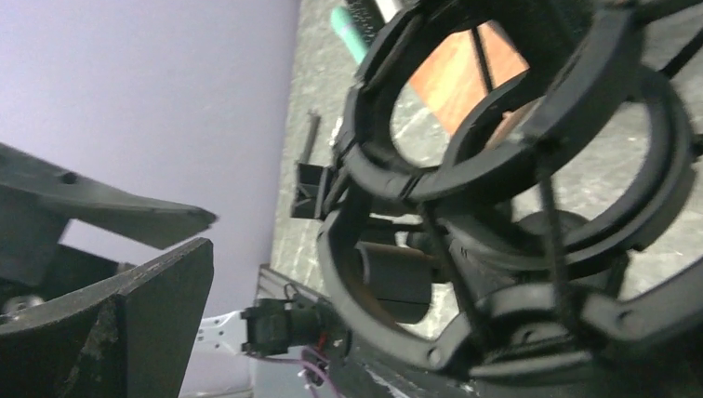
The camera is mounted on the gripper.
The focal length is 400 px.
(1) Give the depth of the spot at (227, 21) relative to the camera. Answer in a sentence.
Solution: Along the camera's viewing axis, the spot at (227, 21) is 887 mm out.
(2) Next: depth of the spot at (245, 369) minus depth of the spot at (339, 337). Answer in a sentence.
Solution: Relative to the spot at (339, 337), the spot at (245, 369) is further back by 289 mm.
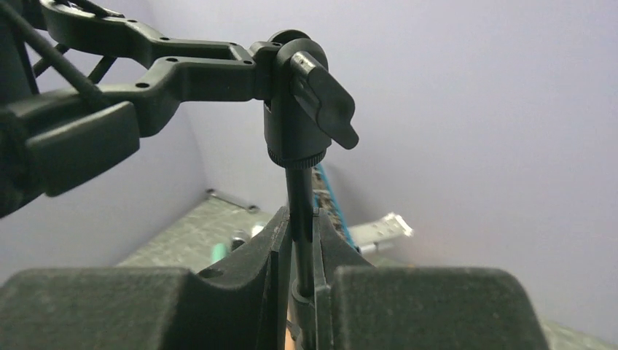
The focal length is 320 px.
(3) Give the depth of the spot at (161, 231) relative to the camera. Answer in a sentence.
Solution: Along the camera's viewing axis, the spot at (161, 231) is 967 mm out.
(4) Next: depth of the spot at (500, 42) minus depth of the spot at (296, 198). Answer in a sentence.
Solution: Relative to the spot at (296, 198), the spot at (500, 42) is further back by 338 mm.
